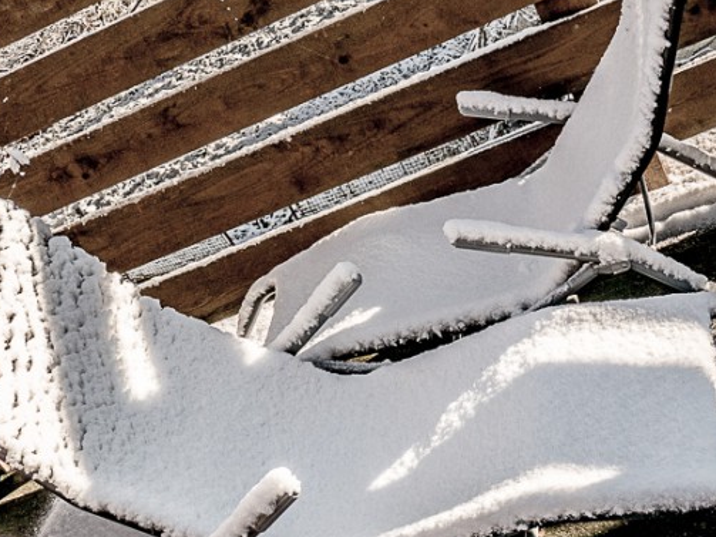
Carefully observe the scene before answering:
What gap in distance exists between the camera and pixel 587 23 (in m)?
2.78

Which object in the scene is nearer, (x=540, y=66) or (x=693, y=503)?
(x=693, y=503)

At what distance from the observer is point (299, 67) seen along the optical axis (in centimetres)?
289

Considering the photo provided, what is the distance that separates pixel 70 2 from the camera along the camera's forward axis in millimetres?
2816

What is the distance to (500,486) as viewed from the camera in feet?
5.84

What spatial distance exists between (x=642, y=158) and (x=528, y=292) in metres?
0.42

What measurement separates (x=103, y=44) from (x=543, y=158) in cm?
128

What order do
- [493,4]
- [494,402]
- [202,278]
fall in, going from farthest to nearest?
[202,278]
[493,4]
[494,402]

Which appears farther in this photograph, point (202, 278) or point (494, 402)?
point (202, 278)

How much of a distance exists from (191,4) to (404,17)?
590 millimetres

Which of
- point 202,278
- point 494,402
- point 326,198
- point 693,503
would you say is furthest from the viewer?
point 326,198

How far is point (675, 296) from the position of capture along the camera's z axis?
2097 mm

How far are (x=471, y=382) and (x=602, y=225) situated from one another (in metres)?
0.43

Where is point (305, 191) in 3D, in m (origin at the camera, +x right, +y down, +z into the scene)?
(-0.16, -0.24, 3.10)

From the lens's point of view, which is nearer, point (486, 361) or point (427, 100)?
point (486, 361)

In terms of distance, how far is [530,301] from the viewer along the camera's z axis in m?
2.26

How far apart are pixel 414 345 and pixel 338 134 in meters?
0.66

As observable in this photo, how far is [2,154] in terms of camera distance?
3.12 m

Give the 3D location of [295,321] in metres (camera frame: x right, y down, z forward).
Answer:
(-0.15, 0.13, 2.42)

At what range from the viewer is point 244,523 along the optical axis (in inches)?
68.8

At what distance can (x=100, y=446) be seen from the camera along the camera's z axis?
85.7 inches

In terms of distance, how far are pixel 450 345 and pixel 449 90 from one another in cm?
95

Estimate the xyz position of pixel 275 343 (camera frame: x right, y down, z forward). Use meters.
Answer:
(-0.20, 0.18, 2.47)
